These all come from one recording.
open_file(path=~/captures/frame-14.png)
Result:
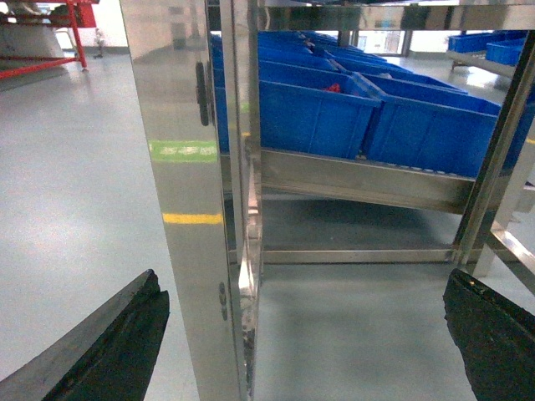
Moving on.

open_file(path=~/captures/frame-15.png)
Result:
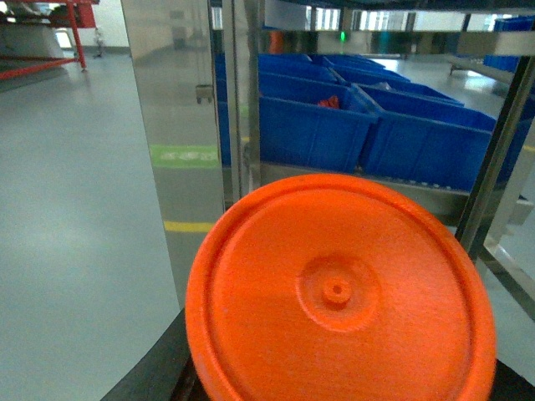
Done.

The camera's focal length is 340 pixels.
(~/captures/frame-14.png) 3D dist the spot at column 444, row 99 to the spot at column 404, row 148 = 40.1 cm
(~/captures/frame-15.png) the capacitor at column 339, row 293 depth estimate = 6.6 cm
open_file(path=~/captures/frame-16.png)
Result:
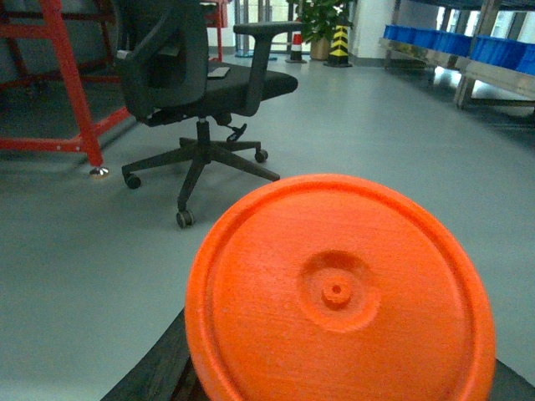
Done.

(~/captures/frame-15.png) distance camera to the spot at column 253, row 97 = 70.2 cm
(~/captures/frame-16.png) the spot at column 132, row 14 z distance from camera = 105.7 cm
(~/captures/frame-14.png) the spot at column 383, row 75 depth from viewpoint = 141.2 cm
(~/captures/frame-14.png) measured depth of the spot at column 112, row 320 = 7.5 cm
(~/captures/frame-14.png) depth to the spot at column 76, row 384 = 6.3 cm
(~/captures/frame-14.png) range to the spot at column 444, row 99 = 112.5 cm
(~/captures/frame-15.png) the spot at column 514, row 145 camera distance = 74.2 cm
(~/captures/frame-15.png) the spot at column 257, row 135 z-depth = 72.2 cm
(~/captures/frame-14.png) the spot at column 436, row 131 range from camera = 85.2 cm
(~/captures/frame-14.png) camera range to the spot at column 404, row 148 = 87.6 cm
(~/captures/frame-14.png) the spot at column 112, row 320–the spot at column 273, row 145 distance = 80.8 cm
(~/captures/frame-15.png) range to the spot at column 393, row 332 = 6.5 cm
